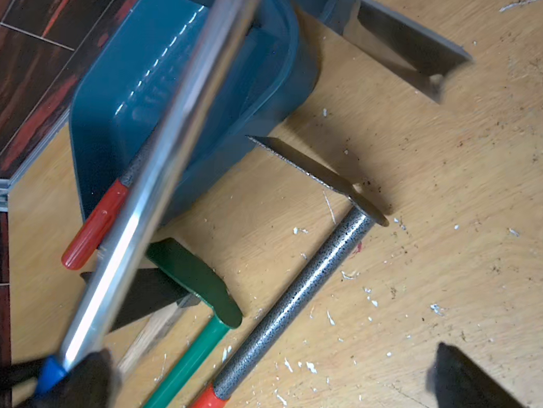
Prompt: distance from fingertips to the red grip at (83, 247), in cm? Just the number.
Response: 36.5

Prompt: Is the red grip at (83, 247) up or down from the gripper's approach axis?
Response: down

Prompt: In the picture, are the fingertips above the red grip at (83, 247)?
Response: no

